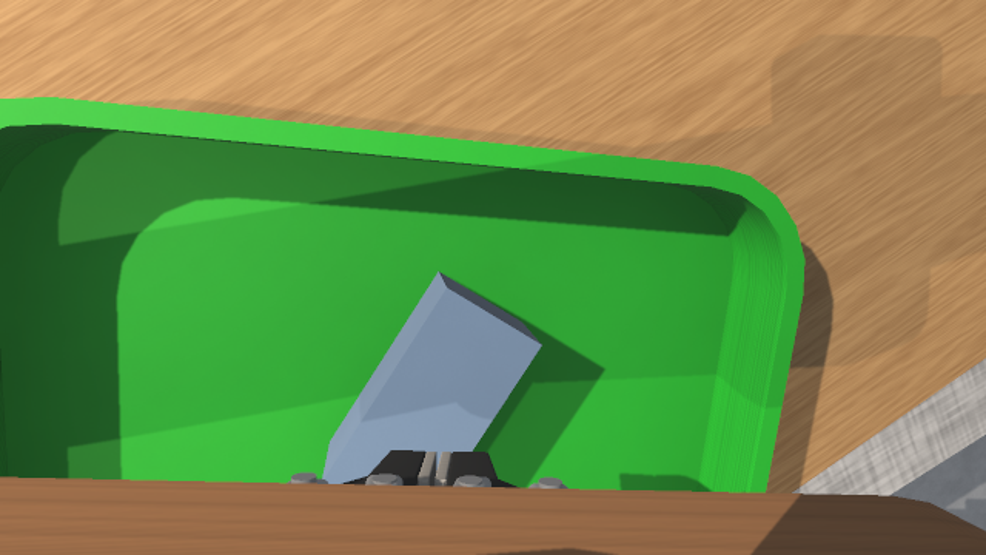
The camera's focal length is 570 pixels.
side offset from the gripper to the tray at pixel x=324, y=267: 5 cm left
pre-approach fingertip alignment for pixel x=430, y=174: 1 cm left and 8 cm up
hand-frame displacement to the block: 1 cm left, 1 cm up and 5 cm forward
